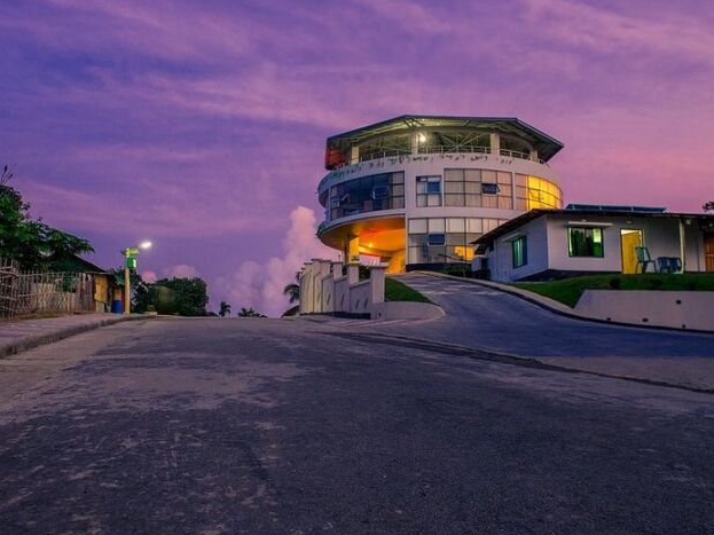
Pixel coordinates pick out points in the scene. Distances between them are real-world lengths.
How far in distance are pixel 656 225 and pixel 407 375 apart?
1131 inches

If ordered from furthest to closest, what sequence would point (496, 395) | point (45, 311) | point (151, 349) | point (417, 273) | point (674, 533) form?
point (417, 273) > point (45, 311) > point (151, 349) > point (496, 395) > point (674, 533)

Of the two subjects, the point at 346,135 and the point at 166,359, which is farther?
the point at 346,135

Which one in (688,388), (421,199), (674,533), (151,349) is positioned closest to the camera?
(674,533)

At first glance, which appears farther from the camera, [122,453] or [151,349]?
[151,349]

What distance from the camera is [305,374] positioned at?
6356mm

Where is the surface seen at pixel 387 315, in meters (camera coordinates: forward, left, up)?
(19.24, -1.00, -1.54)

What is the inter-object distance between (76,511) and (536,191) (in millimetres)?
48231

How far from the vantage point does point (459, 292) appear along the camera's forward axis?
81.3ft

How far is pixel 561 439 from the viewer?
3.81 metres

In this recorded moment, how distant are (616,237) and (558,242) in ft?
10.9

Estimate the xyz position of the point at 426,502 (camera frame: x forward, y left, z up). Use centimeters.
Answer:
(264, -31, -104)

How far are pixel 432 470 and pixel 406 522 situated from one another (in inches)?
28.6

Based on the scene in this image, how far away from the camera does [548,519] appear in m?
2.48

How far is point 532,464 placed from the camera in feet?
10.6

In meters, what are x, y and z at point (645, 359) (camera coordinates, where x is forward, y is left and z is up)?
(9.22, -4.45, -1.41)

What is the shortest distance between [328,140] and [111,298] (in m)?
22.3

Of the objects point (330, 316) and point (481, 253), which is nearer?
point (330, 316)

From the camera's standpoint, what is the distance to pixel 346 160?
52.5 m

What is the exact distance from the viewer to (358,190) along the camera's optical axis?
47.2 m

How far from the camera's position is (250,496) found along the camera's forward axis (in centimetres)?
265

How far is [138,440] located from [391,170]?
4315 centimetres

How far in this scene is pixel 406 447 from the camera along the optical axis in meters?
3.54
